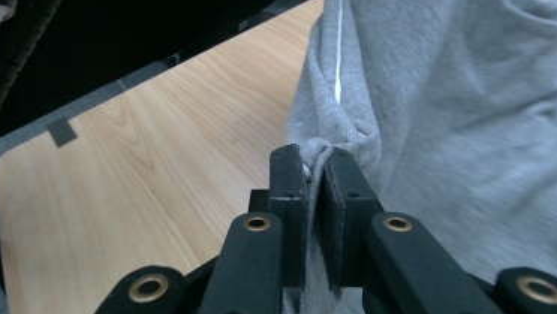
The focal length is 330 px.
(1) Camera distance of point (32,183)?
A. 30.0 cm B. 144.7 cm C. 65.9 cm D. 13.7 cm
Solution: A.
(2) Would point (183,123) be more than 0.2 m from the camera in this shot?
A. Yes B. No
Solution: A.
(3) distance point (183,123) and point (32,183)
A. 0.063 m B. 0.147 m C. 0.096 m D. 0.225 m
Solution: B.
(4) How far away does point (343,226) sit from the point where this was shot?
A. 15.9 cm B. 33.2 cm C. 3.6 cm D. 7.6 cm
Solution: D.
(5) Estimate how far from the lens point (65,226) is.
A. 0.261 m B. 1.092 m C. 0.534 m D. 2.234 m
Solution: A.
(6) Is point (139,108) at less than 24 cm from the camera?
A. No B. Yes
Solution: A.
